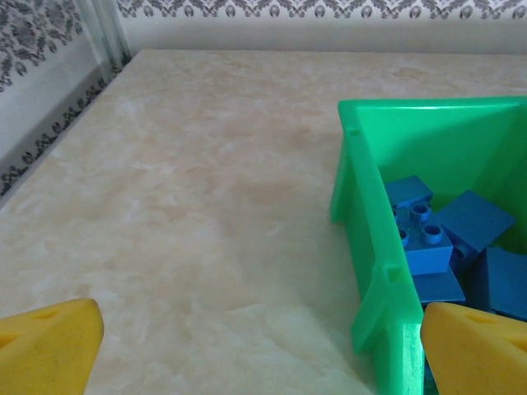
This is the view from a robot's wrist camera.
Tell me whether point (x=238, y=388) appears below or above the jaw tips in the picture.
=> below
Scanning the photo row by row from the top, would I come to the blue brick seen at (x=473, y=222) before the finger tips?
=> yes
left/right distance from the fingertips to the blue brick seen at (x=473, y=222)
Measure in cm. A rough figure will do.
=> 13 cm right
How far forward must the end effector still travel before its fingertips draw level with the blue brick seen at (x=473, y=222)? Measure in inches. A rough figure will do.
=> 4 in
